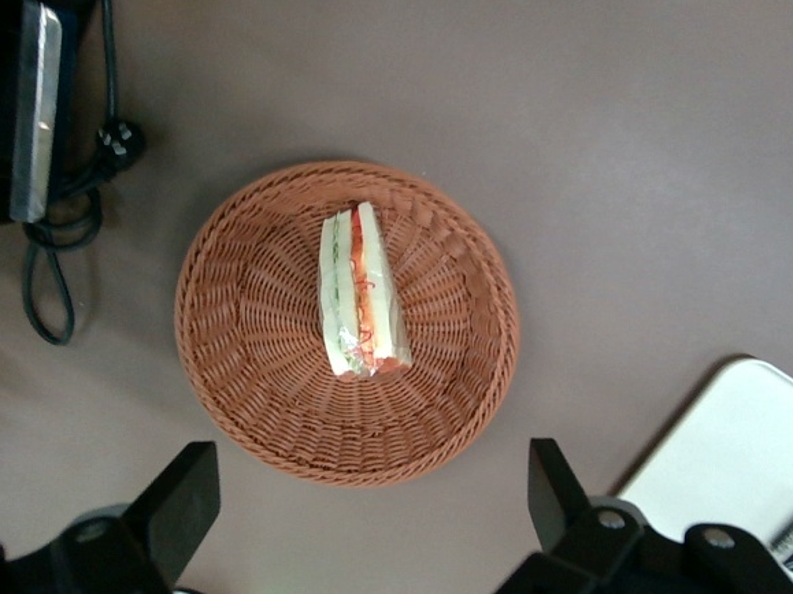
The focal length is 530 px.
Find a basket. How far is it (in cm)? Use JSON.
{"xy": [248, 390], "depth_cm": 49.9}
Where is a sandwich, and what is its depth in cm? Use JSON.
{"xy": [359, 293], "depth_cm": 39.9}
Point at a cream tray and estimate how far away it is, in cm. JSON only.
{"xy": [740, 445], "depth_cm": 53.0}
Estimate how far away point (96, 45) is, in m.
0.45
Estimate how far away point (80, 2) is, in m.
0.42
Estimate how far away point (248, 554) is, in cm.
57.6
